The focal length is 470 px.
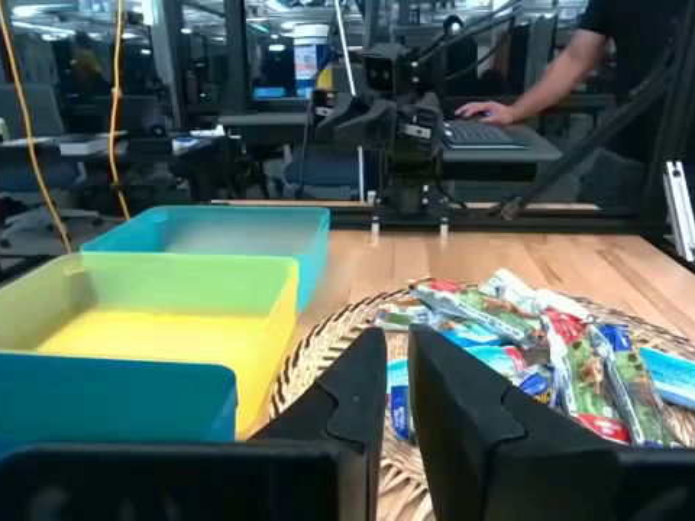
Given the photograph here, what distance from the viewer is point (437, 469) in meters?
0.078

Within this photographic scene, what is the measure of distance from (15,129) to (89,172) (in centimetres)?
41.0

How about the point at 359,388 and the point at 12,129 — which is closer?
the point at 359,388

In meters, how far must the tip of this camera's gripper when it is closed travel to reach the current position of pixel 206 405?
0.224

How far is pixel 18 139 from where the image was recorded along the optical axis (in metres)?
2.128

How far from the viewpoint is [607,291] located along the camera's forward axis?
534mm

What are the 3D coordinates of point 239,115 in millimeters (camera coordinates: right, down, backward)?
(-257, -347, -1116)

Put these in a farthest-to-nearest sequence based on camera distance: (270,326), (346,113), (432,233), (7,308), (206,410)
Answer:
(432,233) > (346,113) > (7,308) > (270,326) > (206,410)

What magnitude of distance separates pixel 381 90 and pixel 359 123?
0.089m

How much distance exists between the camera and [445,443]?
74mm

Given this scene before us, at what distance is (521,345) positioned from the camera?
0.391 meters

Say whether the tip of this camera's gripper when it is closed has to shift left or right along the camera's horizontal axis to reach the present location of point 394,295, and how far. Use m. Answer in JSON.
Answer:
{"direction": "right", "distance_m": 0.039}

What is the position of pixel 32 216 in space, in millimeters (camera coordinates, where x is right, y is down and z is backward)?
(-2335, -328, -3425)

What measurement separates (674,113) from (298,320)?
0.585 m

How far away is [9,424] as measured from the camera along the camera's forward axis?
0.322 m

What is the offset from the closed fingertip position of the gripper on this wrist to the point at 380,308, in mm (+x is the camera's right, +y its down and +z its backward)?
(23, 27, -351)

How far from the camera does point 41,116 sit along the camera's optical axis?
97.58 inches

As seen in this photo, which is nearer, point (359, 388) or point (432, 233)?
point (359, 388)

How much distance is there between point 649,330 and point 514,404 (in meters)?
0.455

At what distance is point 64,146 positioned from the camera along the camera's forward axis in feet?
6.314

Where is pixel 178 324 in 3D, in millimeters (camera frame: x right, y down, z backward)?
(-174, 66, -480)

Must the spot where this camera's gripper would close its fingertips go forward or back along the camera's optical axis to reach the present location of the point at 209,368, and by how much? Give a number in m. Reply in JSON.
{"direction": "forward", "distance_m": 0.177}

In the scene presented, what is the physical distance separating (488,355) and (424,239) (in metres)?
0.359

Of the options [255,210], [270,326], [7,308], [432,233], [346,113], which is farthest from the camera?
[432,233]

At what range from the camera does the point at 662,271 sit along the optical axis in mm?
585

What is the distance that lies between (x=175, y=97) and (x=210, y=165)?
2.767 ft
